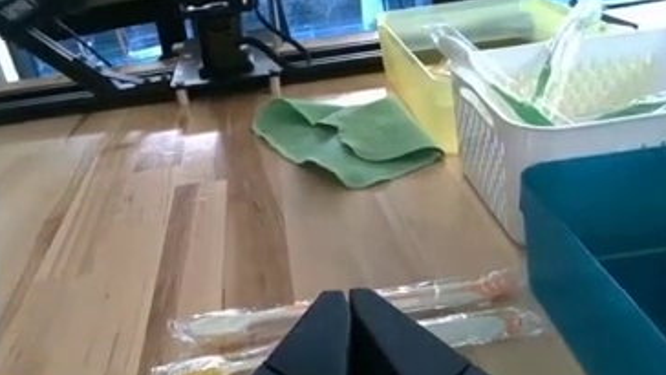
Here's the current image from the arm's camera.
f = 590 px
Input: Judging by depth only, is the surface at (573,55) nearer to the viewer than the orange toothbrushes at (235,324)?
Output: no
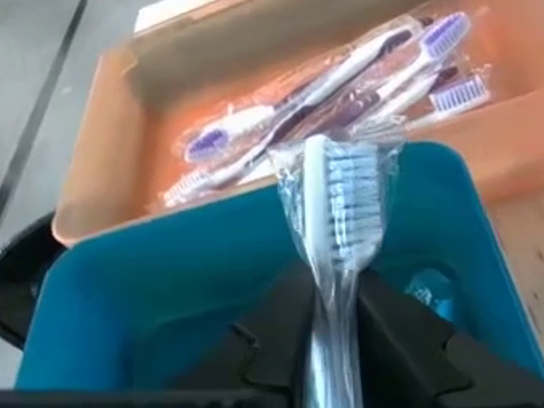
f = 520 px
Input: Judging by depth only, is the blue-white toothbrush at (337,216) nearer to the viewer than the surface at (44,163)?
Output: yes
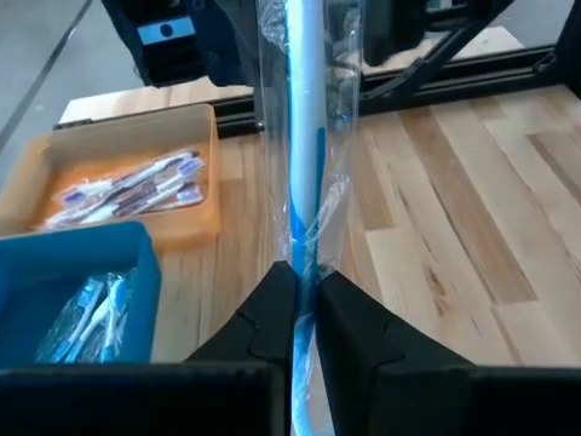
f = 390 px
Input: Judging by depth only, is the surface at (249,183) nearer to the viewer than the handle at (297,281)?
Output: no
